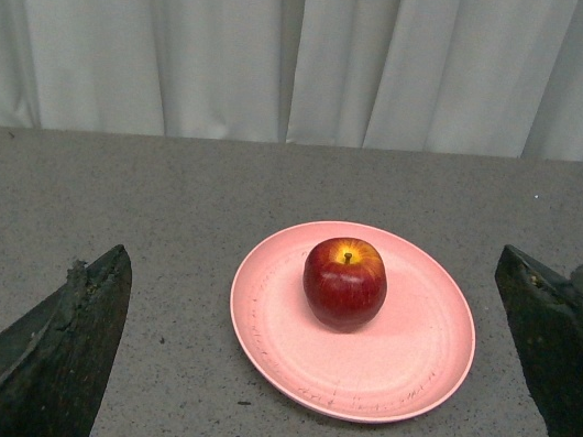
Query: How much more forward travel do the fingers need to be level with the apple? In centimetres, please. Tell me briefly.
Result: Close to 21.7 cm.
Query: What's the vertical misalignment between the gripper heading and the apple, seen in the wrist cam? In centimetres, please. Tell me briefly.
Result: Estimate: 19.3 cm down.
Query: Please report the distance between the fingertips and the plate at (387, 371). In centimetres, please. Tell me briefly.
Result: That's about 33.3 cm.
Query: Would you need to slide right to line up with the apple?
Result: yes
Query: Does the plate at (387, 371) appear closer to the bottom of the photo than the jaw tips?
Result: Yes.
